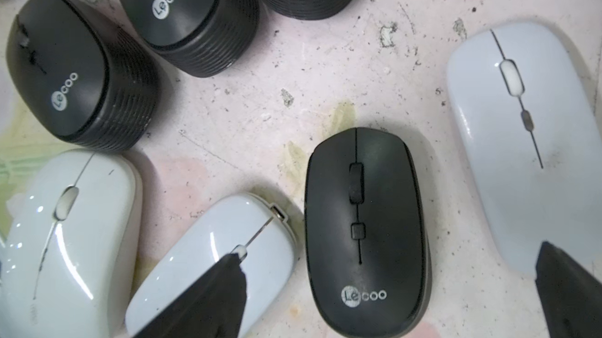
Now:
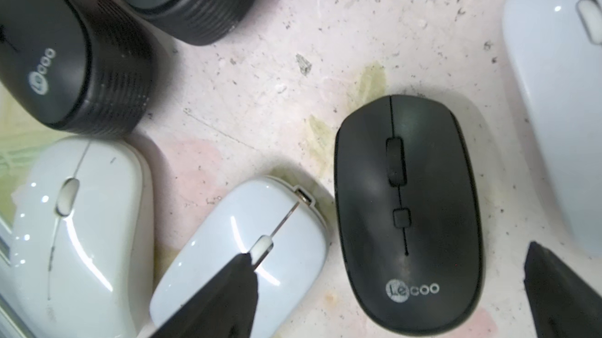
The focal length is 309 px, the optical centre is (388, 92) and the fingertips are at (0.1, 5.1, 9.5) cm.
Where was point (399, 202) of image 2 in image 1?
[357, 217]
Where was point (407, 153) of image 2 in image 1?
[366, 176]
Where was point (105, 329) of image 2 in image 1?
[79, 335]
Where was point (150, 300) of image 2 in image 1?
[127, 308]
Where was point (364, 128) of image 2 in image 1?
[333, 154]
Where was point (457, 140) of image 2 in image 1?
[408, 168]
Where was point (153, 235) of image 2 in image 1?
[137, 245]
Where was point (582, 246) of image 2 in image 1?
[513, 267]
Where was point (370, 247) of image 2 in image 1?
[330, 256]
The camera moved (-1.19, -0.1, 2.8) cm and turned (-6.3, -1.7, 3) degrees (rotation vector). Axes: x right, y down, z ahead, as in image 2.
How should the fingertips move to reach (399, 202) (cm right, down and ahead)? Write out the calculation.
Same point in image 1: (357, 217)
Lens distortion: small
Corrected for the turn = (357, 217) rotated by (6.3, 1.7, -3) degrees = (373, 180)
Parallax in x = 373 - 399 = -26 px
Pixels from centre = 373 - 388 = -15 px
Depth = (focal length * move right - pixels from centre * move ahead) / parallax = (309 * (-1.19) - (-15) * 2.8) / (-26) = (-367.71 - (-42)) / (-26) = -325.71 / (-26) = 12.5 cm
Right of the camera ≈ 0.5 cm
Down from the camera ≈ 4.1 cm
From the fingertips = (right, down, depth) - fingertips = (0.5, 4.1, 12.5) - (0.1, 5.1, 9.5) = (0.4, -1.0, 3.0) cm
Between the fingers? no
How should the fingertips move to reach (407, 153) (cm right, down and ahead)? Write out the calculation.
Same point in image 1: (366, 176)
Lens distortion: small
Corrected for the turn = (366, 176) rotated by (6.3, 1.7, -3) degrees = (379, 141)
Parallax in x = 379 - 407 = -28 px
Pixels from centre = 379 - 388 = -9 px
Depth = (focal length * move right - pixels from centre * move ahead) / parallax = (309 * (-1.19) - (-9) * 2.8) / (-28) = (-367.71 - (-25.2)) / (-28) = -342.51 / (-28) = 12.2 cm
Right of the camera ≈ 0.8 cm
Down from the camera ≈ 2.2 cm
From the fingertips = (right, down, depth) - fingertips = (0.8, 2.2, 12.2) - (0.1, 5.1, 9.5) = (0.7, -2.9, 2.7) cm
Between the fingers? no
